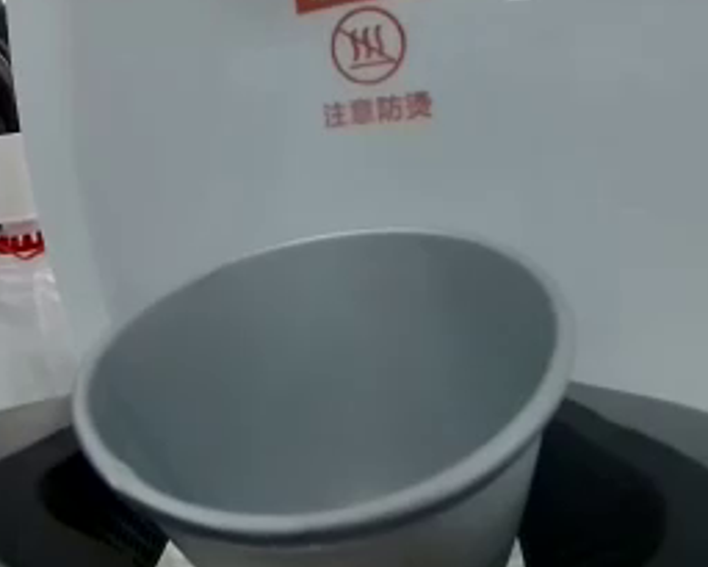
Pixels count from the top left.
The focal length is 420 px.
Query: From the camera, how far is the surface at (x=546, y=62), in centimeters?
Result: 8.9
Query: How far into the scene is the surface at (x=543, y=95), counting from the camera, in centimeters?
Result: 9.3
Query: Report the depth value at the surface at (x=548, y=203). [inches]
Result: 4.1
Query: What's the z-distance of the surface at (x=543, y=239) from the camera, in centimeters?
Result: 10.9
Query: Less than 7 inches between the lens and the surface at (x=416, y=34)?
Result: Yes
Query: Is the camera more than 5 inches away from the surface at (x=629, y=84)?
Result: No
